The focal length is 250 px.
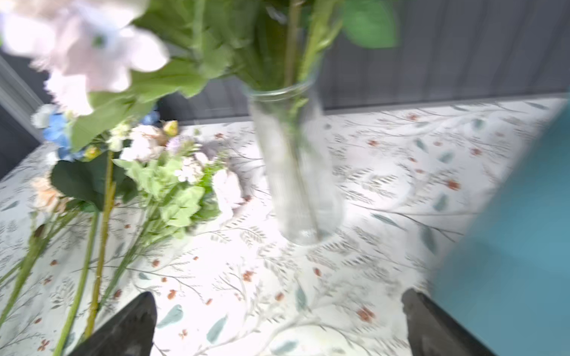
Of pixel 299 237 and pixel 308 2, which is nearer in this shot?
pixel 308 2

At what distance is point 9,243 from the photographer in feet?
1.361

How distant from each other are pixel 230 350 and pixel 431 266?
22.7 cm

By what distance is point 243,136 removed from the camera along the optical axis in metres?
0.480

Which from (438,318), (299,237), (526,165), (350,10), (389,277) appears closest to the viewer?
(438,318)

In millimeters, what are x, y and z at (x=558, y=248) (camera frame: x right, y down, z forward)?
(134, 32, 126)

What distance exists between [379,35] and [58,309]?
0.456m

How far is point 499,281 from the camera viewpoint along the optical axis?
6.51 inches

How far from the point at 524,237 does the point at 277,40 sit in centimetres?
18.9

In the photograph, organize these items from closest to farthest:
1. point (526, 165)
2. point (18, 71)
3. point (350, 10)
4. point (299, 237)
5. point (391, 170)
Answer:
point (526, 165), point (350, 10), point (299, 237), point (391, 170), point (18, 71)

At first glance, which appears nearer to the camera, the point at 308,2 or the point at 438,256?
the point at 308,2

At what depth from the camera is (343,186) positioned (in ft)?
1.210

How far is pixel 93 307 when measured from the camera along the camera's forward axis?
31.4cm

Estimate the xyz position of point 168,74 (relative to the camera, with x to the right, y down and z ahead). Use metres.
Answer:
(-0.062, -0.052, 0.132)

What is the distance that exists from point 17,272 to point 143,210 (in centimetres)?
18.4

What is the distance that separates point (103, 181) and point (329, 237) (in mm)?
359

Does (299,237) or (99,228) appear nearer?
(299,237)

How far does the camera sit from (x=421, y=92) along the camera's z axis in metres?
0.471

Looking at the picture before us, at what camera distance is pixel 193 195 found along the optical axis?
1.074 ft

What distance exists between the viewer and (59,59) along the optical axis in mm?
90

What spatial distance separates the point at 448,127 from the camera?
400mm

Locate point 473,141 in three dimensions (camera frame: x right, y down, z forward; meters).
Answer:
(0.280, -0.051, 0.374)

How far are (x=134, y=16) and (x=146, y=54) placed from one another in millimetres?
14
